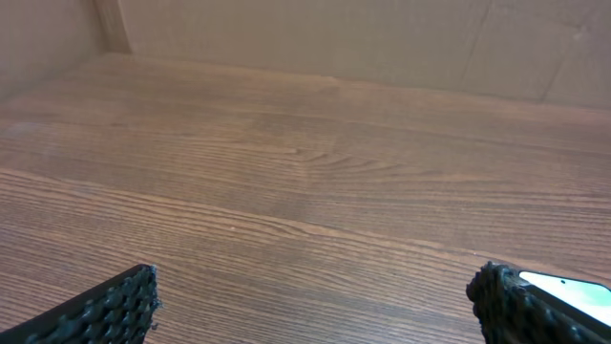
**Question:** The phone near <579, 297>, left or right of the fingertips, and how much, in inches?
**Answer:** Close to 8.8 inches to the right.

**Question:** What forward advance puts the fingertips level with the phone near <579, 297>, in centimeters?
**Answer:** That'd be 10.9 centimeters.

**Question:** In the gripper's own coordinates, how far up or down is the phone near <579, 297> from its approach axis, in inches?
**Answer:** Move the gripper 5.1 inches down.

